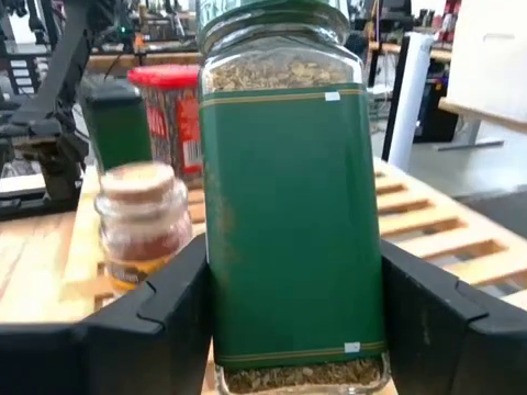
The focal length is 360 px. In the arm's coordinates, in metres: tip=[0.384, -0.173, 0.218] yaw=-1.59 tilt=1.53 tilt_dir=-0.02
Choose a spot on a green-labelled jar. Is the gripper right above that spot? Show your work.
Green-labelled jar: pixel (290, 198)
Where the gripper would land: (288, 257)
Gap right in the picture ≈ -0.003 m
Gap up in the picture ≈ -0.017 m (measured in the arm's xy plane; from this camera angle, the point appears above the landing spot)
Picture right, in the arm's axes = (cos(yaw), sin(yaw)) = (cos(-1.59), sin(-1.59)) = (-0.019, -1.000)
Picture up, in the arm's axes = (-sin(yaw), cos(yaw)) = (1.000, -0.019)
Move = gap right · picture right + gap up · picture up = -0.003 · (-0.019, -1.000) + (-0.017) · (1.000, -0.019) = (-0.017, 0.003) m
New position = tip + move = (0.384, -0.173) + (-0.017, 0.003) = (0.367, -0.170) m
Distance to move = √((-0.017)² + 0.003²) = 0.017 m
Lined up (within 0.02 m)? 0.017 < 0.02, so yes
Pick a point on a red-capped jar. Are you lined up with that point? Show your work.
Red-capped jar: pixel (168, 110)
Where the gripper would land: (288, 257)
Gap right in the picture ≈ -0.071 m
Gap up in the picture ≈ 0.158 m
Picture right, in the arm's axes = (cos(yaw), sin(yaw)) = (cos(-1.59), sin(-1.59)) = (-0.019, -1.000)
Picture up, in the arm's axes = (-sin(yaw), cos(yaw)) = (1.000, -0.019)
Move = gap right · picture right + gap up · picture up = -0.071 · (-0.019, -1.000) + 0.158 · (1.000, -0.019) = (0.159, 0.068) m
New position = tip + move = (0.384, -0.173) + (0.159, 0.068) = (0.543, -0.105) m
Distance to move = √(0.159² + 0.068²) = 0.173 m
Lined up (within 0.02 m)? 0.173 ≥ 0.02, so no
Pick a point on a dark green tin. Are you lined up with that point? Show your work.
Dark green tin: pixel (118, 125)
Where the gripper would land: (288, 257)
Gap right in the picture ≈ -0.084 m
Gap up in the picture ≈ 0.098 m
Picture right, in the arm's axes = (cos(yaw), sin(yaw)) = (cos(-1.59), sin(-1.59)) = (-0.019, -1.000)
Picture up, in the arm's axes = (-sin(yaw), cos(yaw)) = (1.000, -0.019)
Move = gap right · picture right + gap up · picture up = -0.084 · (-0.019, -1.000) + 0.098 · (1.000, -0.019) = (0.100, 0.082) m
New position = tip + move = (0.384, -0.173) + (0.100, 0.082) = (0.484, -0.091) m
Distance to move = √(0.100² + 0.082²) = 0.129 m
Lined up (within 0.02 m)? 0.129 ≥ 0.02, so no
